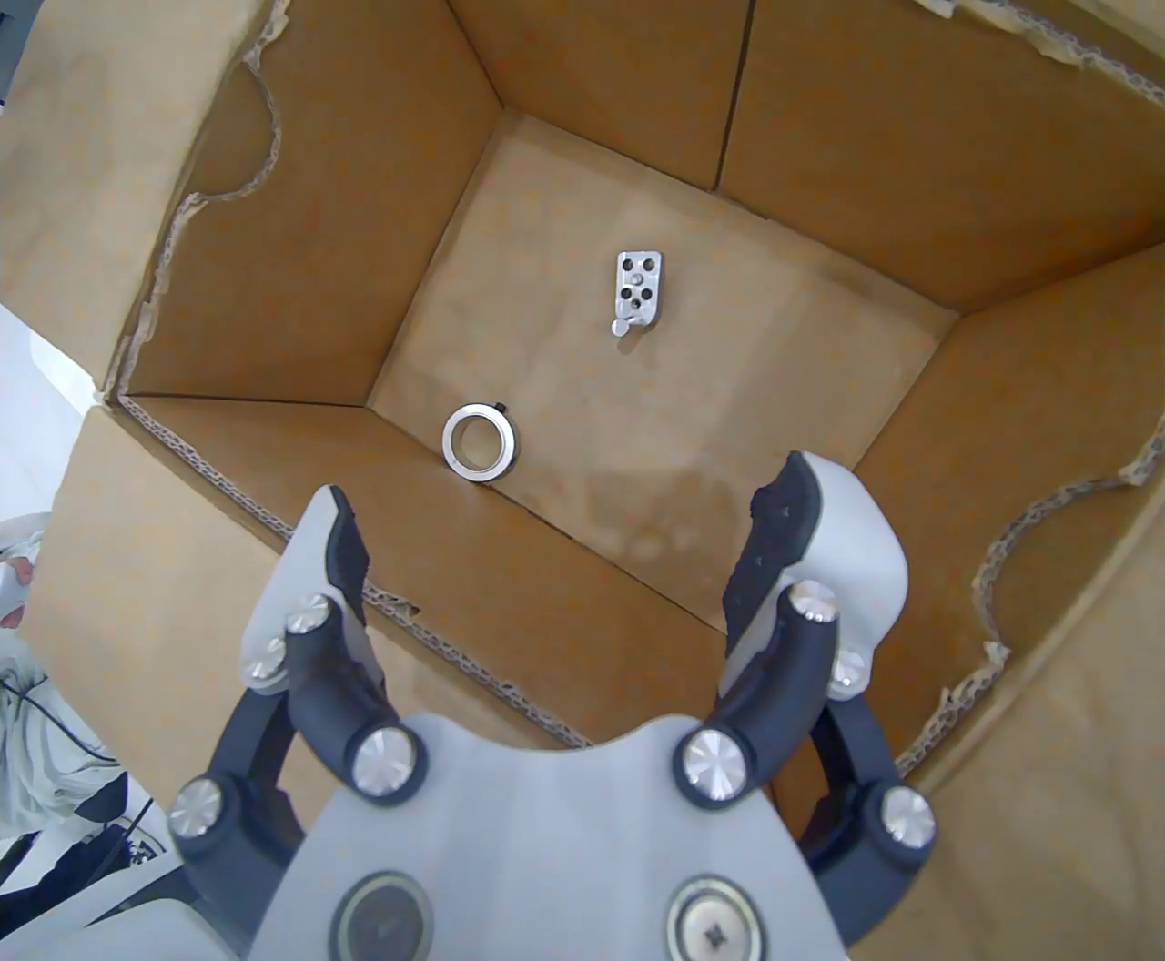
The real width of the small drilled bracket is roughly 2.5 centimetres.
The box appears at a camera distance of 19.8 centimetres.
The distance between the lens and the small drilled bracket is 24.0 centimetres.
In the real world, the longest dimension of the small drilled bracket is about 4.1 centimetres.
